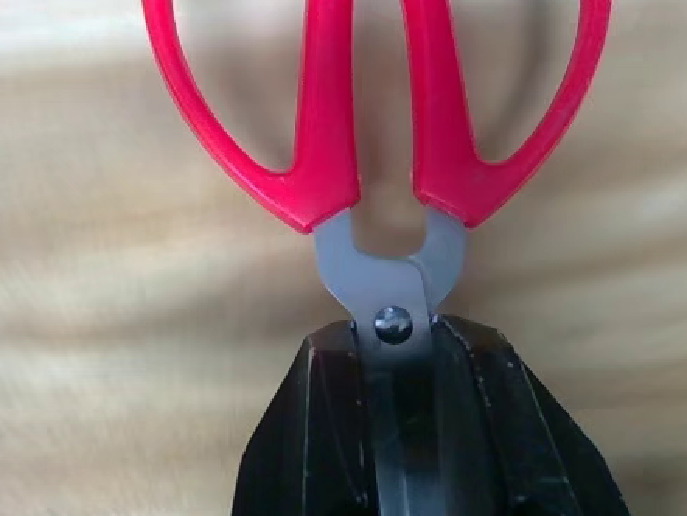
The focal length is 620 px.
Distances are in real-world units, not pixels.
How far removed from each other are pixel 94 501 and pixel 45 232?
0.183ft

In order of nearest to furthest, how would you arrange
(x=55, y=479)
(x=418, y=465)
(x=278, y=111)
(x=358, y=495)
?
(x=358, y=495), (x=418, y=465), (x=55, y=479), (x=278, y=111)

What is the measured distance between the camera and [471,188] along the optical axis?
100mm

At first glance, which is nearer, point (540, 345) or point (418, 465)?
point (418, 465)

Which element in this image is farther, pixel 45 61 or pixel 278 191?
pixel 45 61

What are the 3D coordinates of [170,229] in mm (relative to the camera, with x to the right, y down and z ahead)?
(-36, -6, 129)

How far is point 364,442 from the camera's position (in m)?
0.070

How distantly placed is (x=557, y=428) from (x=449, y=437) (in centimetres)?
1.8

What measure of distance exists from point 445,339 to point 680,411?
0.205 ft

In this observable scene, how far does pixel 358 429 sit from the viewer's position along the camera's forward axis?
0.071 metres

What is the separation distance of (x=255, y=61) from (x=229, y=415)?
3.09 inches

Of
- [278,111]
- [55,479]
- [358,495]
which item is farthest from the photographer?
[278,111]

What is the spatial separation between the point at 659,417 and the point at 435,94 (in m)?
0.077

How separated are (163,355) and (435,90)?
0.236 feet

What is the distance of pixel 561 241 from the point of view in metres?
0.129

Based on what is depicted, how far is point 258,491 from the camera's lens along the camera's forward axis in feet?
0.216

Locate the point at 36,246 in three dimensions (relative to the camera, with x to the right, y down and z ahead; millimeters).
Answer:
(-64, -2, 128)

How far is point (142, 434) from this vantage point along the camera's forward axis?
0.385 ft

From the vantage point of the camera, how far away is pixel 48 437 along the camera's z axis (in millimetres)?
117

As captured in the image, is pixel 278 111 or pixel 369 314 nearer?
pixel 369 314

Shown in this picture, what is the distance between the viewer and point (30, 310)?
124mm

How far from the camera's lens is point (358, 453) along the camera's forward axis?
0.223 feet

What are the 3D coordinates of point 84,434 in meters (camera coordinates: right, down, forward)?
(-0.050, 0.034, 0.117)
